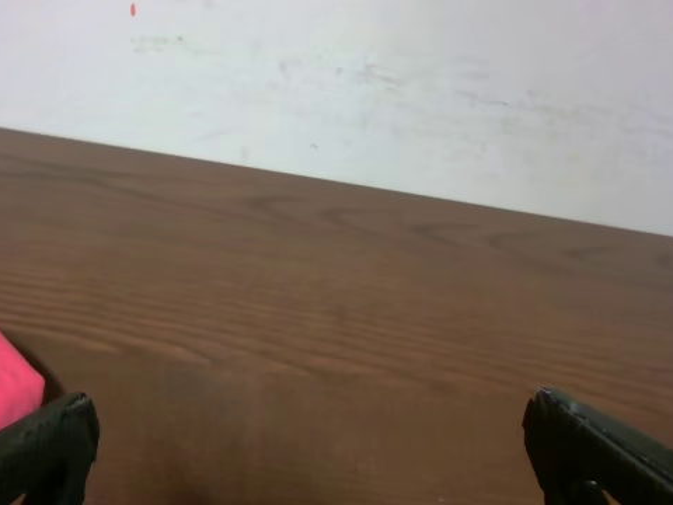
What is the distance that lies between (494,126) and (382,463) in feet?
1.50

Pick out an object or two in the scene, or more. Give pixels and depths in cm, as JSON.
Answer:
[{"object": "white wall", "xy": [424, 84], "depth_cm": 55.6}]

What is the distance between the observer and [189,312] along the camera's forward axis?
0.35 meters

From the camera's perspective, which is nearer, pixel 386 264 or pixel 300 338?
pixel 300 338

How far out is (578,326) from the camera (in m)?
0.45

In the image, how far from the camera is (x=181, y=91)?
0.55 m

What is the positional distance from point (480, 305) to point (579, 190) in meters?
0.31

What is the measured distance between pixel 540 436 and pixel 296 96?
52.6 centimetres

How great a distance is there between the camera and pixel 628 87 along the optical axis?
1.865 ft

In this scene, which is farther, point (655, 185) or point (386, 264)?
point (655, 185)

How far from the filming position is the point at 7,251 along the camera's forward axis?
1.196 ft

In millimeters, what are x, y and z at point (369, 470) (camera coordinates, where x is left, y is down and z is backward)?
(-19, 129, -269)

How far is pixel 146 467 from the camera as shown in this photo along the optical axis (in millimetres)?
241

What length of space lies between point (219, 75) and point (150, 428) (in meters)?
0.42

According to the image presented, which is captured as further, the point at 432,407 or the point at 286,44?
the point at 286,44

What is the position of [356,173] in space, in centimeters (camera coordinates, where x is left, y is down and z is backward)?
(-2.6, -10.6, -61.2)

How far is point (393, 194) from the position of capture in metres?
0.62

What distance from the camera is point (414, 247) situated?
0.51 meters
